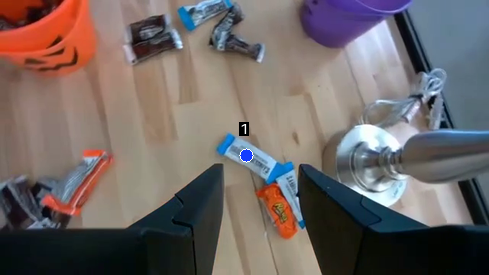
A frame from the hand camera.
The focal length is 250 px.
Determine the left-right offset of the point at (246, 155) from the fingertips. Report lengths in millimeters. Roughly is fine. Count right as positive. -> -7
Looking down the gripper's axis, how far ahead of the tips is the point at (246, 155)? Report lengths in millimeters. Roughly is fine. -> 217
